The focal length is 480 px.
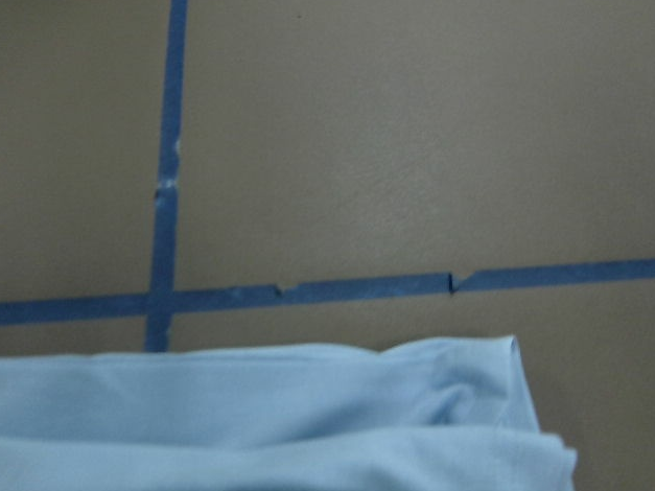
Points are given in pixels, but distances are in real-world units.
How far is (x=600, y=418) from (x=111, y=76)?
0.941ft

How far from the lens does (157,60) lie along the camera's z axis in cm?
27.3

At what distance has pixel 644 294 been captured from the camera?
8.62 inches

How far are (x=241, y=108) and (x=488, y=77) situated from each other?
145 mm

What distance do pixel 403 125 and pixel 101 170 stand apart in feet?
0.51

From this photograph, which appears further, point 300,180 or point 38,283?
point 300,180

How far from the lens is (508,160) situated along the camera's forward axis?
0.833ft

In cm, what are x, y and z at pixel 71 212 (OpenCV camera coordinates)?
(-11.6, -1.5, 21.9)

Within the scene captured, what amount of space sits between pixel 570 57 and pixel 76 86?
11.42 inches

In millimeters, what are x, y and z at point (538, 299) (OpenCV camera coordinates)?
(93, 24, 214)

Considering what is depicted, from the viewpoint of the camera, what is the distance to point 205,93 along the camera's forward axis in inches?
10.34

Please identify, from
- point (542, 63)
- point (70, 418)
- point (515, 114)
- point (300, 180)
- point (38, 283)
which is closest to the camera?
point (70, 418)

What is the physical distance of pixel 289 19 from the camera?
299 mm

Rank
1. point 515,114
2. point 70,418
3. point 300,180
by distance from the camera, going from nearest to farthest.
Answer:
point 70,418
point 300,180
point 515,114

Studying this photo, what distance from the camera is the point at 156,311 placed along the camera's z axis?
199 mm

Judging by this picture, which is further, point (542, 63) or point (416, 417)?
point (542, 63)

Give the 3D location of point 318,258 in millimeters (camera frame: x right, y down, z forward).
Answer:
(-4, 6, 217)

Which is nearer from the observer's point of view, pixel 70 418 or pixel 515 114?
pixel 70 418

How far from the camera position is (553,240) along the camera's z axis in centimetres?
23.0

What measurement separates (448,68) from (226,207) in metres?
0.16

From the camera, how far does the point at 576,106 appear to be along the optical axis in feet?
0.91

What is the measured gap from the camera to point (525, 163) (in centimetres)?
25.3

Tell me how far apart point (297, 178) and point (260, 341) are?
0.09 metres
